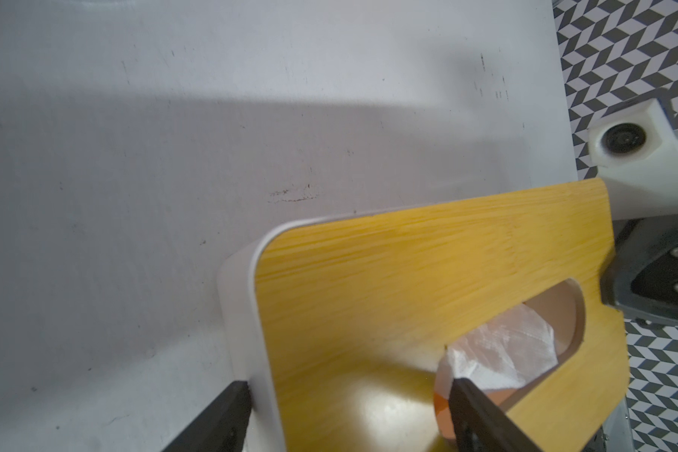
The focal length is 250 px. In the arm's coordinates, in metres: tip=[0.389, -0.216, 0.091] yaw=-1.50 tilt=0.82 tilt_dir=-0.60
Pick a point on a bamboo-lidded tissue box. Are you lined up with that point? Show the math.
Bamboo-lidded tissue box: pixel (350, 298)
Where the gripper would land, going straight down: (339, 386)
Offset right in the picture ≈ -0.012 m, ignoring height (the point only appears right of the landing spot because of the viewpoint)
Offset up in the picture ≈ 0.032 m
Picture right, in the arm's axes = (cos(yaw), sin(yaw)) = (cos(-1.50), sin(-1.50)) = (0.071, -0.997)
Picture up, in the arm's axes = (-sin(yaw), cos(yaw)) = (0.997, 0.071)
Move = offset right × picture right + offset up × picture up = -0.012 × (0.071, -0.997) + 0.032 × (0.997, 0.071) = (0.031, 0.014) m
Target = tip + move = (0.389, -0.216) + (0.031, 0.014) = (0.420, -0.202) m
Distance to move = √(0.031² + 0.014²) = 0.034 m
Lined up (within 0.02 m)? 0.034 ≥ 0.02, so no
